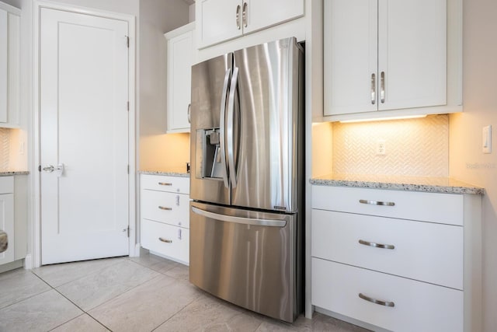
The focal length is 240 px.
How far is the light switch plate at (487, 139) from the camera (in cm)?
108.6
